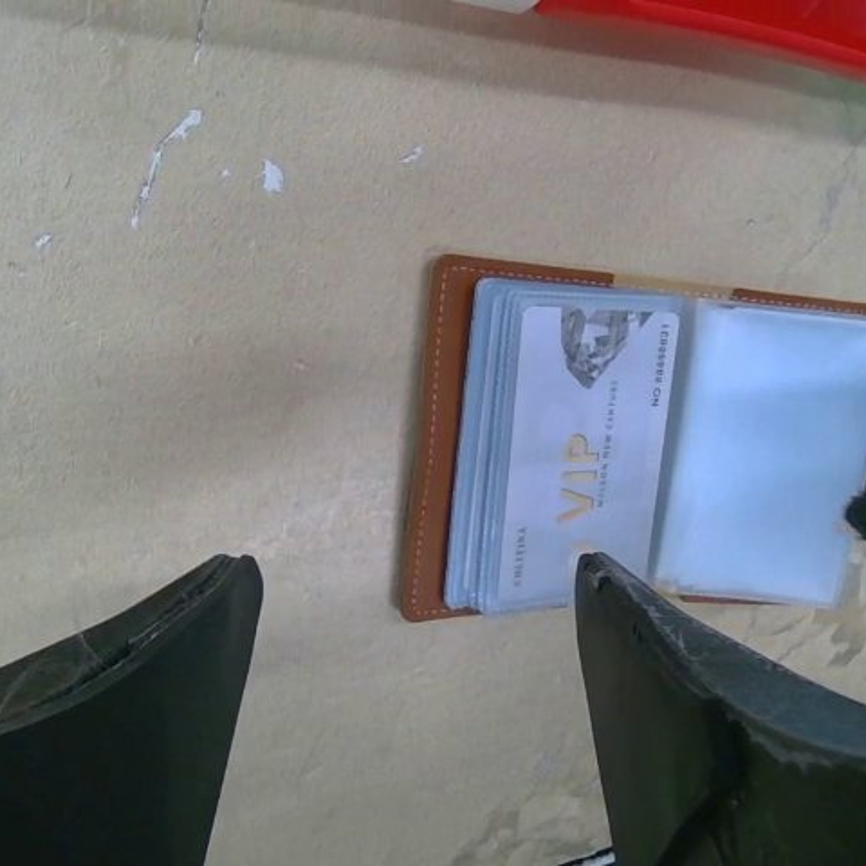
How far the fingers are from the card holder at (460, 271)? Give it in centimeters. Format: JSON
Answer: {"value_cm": 9}
